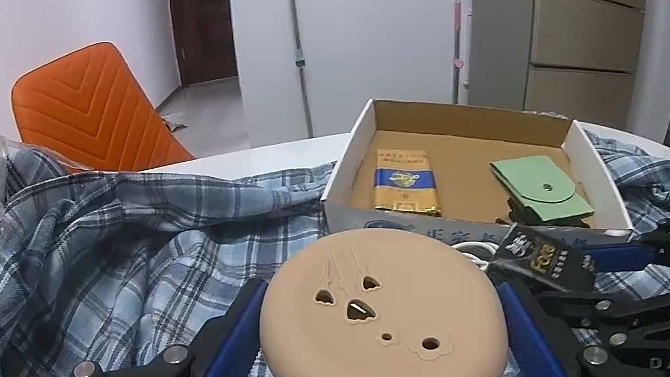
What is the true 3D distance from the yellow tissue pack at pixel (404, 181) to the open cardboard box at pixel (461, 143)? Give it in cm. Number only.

11.6

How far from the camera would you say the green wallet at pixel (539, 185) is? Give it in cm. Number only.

31.4

